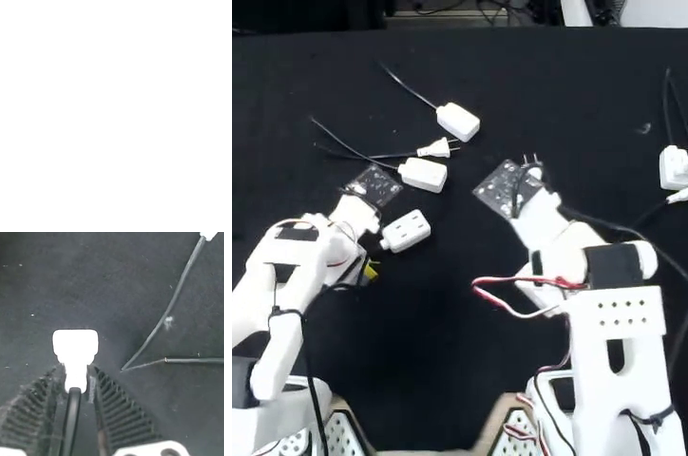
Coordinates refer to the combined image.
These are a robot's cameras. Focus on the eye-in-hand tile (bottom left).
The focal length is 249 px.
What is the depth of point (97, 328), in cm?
21.1
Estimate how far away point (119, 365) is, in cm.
22.2
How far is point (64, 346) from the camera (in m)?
0.13
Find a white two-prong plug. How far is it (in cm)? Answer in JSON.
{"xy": [75, 351], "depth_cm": 13.1}
